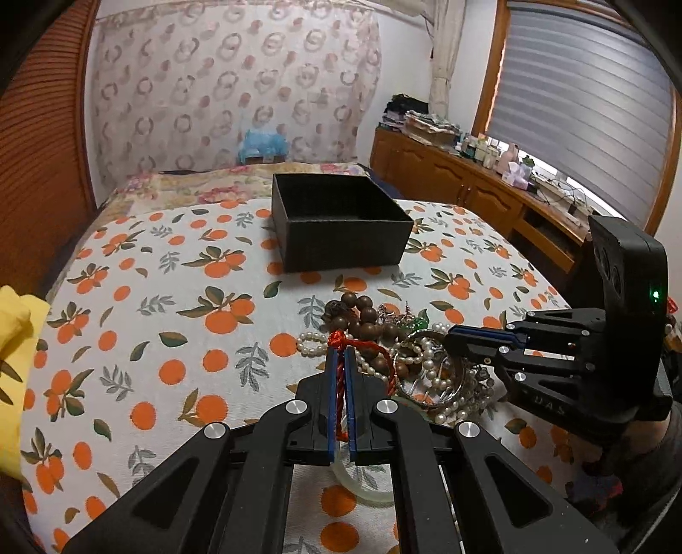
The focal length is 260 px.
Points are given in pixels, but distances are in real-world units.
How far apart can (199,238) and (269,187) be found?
3.157 feet

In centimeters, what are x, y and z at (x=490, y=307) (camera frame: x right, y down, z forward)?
(17.1, 2.0, 26.3)

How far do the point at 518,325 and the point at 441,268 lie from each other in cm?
15.1

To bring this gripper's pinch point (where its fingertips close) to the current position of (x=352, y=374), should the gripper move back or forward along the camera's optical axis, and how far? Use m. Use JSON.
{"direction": "back", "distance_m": 0.033}

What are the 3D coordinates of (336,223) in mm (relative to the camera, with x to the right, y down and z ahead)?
(-4, -58, 223)

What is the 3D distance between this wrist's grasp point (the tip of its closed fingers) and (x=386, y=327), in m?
0.082

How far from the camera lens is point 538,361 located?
4.71 inches

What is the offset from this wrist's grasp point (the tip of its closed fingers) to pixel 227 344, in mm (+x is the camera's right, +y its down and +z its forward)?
(-84, 5, 50)

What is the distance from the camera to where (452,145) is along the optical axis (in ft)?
5.278

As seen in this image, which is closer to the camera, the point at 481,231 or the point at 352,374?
the point at 352,374

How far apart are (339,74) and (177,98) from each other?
49.60 inches

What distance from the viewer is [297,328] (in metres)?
0.203

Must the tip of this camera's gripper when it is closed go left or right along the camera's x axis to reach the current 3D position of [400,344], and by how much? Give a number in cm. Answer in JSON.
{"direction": "right", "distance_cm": 4.6}

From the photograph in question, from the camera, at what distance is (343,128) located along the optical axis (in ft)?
6.203

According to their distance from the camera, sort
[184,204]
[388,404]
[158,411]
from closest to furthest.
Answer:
[388,404] < [158,411] < [184,204]

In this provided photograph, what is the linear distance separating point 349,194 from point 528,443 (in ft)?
1.143

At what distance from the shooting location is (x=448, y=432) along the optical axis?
6.9 cm

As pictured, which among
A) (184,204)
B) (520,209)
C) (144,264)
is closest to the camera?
(144,264)

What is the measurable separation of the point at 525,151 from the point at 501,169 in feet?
1.101

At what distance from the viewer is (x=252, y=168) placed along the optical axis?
124.1 centimetres

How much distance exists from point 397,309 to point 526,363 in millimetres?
131

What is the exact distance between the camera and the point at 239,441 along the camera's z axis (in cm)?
6.7

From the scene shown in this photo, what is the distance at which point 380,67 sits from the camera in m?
1.596

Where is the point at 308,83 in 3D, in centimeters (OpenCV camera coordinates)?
(-24.7, -160.4, 155.9)

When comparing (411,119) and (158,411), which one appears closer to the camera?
(158,411)

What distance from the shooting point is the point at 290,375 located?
17.2cm

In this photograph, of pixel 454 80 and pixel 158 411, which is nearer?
pixel 158 411
